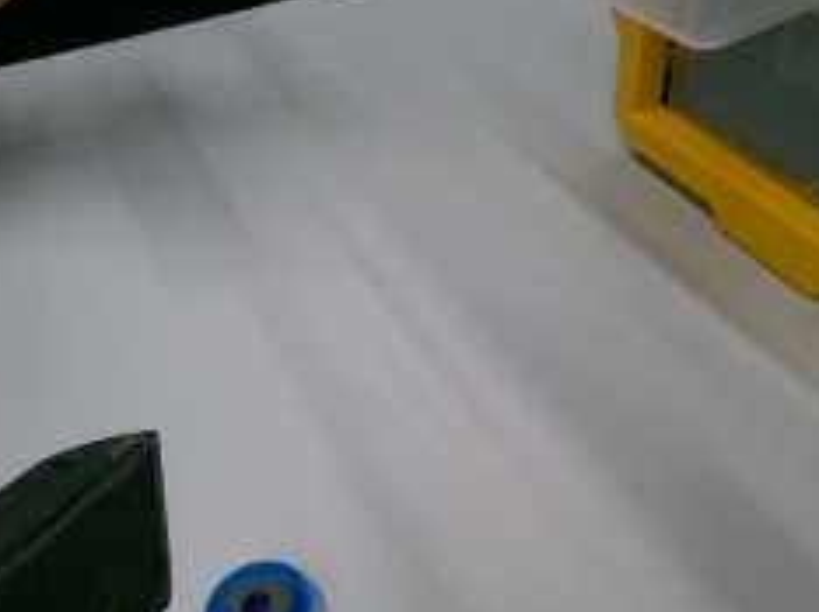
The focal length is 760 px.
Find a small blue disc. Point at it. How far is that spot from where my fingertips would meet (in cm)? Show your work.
Where the fingertips would meet: pixel (520, 442), depth ≈ 11.2 cm
Small blue disc: pixel (257, 610), depth ≈ 20.7 cm
Ahead = object depth - fingertip depth = 20.7 - 11.2 = 9.5 cm
Right of the fingertips ≈ -6.4 cm
Down from the fingertips ≈ 5.1 cm
Total distance = sqrt(ahead^2 + right^2 + down^2) = sqrt(9.5^2 + (-6.4)^2 + 5.1^2) = 12.5 cm
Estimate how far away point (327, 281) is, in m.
0.303
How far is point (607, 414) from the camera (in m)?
0.250
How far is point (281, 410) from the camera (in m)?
0.259
